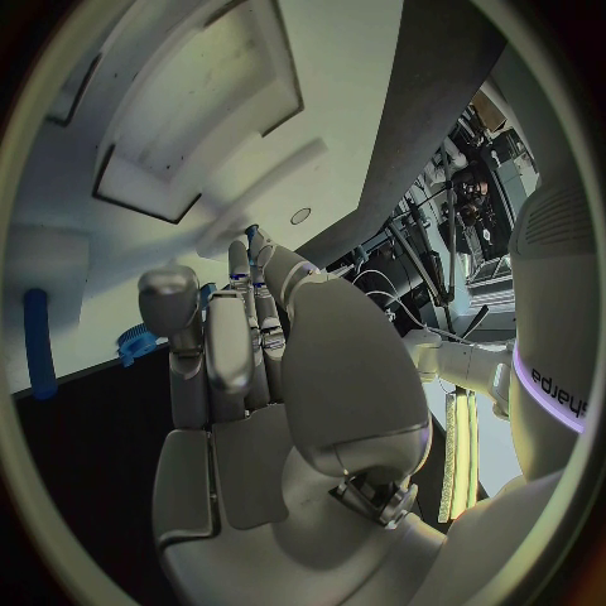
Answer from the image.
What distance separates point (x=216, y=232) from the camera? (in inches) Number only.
4.5
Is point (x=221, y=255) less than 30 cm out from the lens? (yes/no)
Yes.
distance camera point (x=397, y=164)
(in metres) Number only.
0.177
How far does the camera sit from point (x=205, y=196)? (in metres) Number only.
0.080
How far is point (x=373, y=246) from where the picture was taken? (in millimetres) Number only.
1283
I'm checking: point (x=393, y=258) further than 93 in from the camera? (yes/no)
No.
